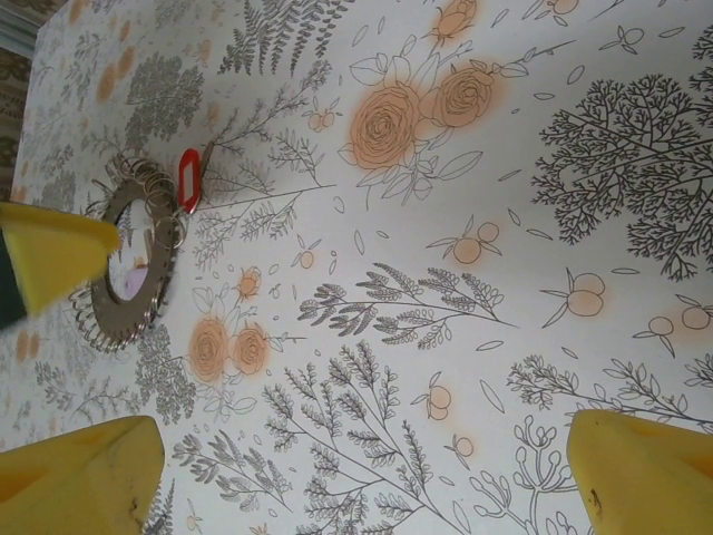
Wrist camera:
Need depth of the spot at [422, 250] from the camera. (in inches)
It's roughly 7.4in from the lens.
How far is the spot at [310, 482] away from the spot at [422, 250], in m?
Best guess: 0.125m.
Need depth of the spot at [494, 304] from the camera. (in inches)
The camera is 6.6in from the spot at [494, 304].
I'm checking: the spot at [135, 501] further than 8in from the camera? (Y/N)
N.
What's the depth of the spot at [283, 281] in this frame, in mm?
I'd say 240mm.
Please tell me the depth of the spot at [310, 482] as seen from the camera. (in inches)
8.3in, roughly.
